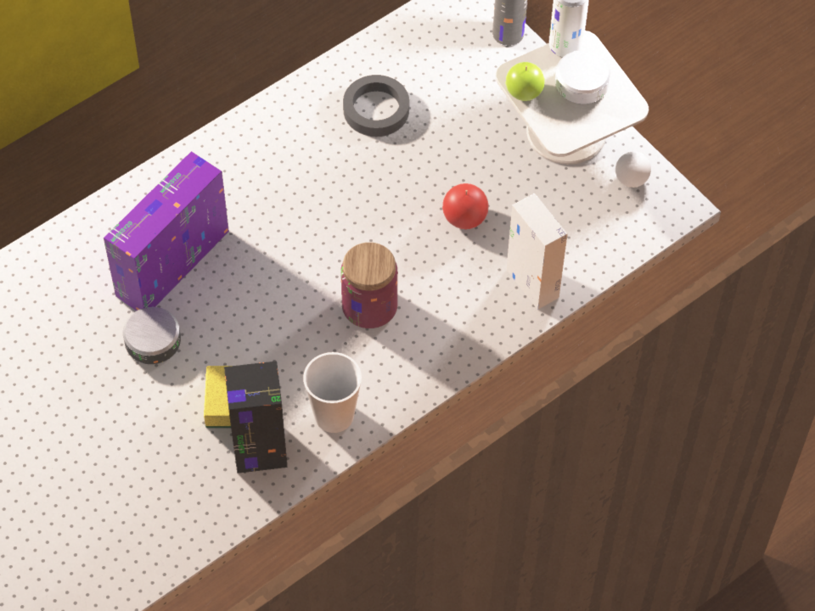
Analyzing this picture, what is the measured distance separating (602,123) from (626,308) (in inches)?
39.38

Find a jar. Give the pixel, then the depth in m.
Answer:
(369, 285), 3.097 m

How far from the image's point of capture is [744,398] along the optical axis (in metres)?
3.128

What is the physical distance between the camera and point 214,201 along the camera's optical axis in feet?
10.449

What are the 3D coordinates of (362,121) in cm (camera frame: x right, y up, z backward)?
(-7.3, 29.5, -337.3)

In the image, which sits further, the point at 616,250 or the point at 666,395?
the point at 616,250

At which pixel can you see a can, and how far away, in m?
[582, 77], 3.272 m

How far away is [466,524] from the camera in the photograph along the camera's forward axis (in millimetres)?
2722

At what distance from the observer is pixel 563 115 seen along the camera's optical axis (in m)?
3.277

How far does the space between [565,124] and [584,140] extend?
4.1 cm

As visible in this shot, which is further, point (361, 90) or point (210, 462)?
point (361, 90)

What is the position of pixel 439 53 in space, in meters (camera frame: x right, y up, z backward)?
(0.053, 0.418, -3.478)

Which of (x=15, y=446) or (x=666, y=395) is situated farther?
(x=15, y=446)

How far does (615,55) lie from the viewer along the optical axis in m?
4.552

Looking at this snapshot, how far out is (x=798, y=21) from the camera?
4.605 meters

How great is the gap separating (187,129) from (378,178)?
3.883 feet

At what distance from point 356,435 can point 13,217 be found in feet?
4.817

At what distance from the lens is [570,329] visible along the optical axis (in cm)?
419.0

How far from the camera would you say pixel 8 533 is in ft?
9.897
